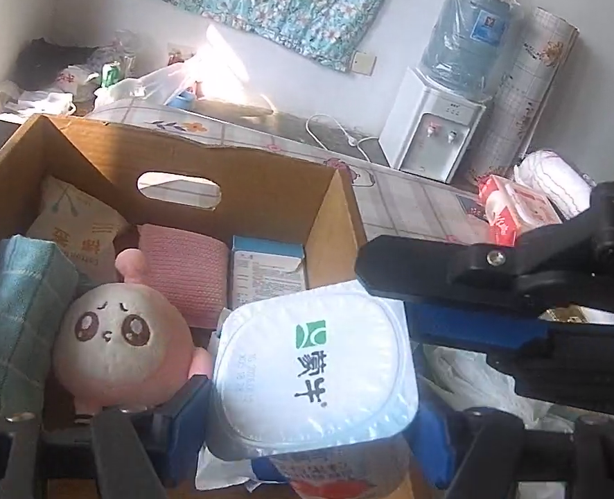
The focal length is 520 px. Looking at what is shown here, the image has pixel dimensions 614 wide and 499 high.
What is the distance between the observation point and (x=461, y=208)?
763 mm

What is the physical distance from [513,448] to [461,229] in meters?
0.656

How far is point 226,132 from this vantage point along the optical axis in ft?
2.406

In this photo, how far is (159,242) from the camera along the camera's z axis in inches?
17.57

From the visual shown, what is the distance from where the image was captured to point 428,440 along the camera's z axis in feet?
0.357

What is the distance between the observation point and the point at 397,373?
5.02 inches

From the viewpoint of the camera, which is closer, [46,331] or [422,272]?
[422,272]

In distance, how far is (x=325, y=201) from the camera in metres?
0.482

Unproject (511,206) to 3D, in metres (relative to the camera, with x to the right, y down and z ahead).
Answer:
(0.289, -0.062, 0.692)

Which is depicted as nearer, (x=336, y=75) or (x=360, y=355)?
(x=360, y=355)

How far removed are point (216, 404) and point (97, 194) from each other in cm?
37.9

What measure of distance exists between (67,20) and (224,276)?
1.799 meters

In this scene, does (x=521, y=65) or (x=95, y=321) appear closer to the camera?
(x=95, y=321)

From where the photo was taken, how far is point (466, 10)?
5.311ft

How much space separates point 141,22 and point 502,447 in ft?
6.671

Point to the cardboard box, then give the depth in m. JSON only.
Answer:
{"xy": [329, 222], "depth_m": 0.456}

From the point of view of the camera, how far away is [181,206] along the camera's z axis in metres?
0.485

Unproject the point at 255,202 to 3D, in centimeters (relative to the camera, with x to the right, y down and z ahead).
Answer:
(-4.9, -4.4, 48.7)

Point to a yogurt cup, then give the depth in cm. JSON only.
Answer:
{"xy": [317, 378], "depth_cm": 13.3}
